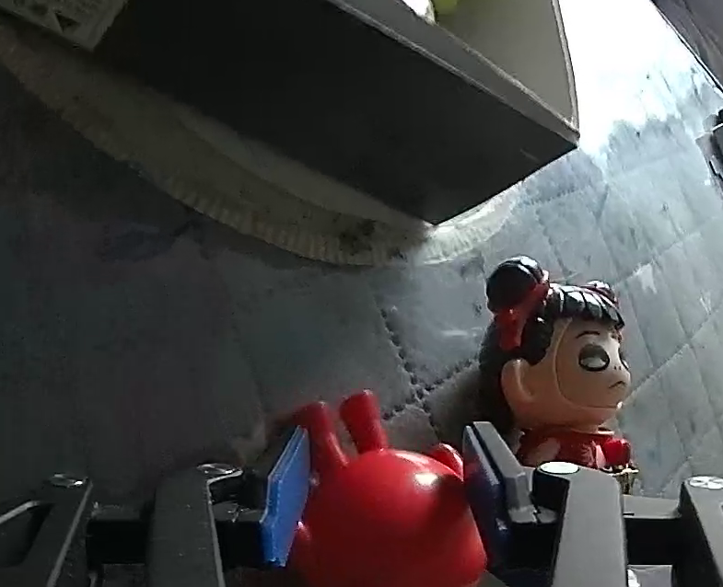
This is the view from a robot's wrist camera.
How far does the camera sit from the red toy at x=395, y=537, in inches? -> Around 5.6 inches
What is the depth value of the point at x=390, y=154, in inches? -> Around 8.6 inches
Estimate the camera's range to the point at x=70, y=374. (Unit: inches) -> Around 6.1 inches
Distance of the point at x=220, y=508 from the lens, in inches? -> Around 4.1 inches
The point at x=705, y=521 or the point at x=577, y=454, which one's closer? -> The point at x=705, y=521
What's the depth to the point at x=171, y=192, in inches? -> Around 7.5 inches
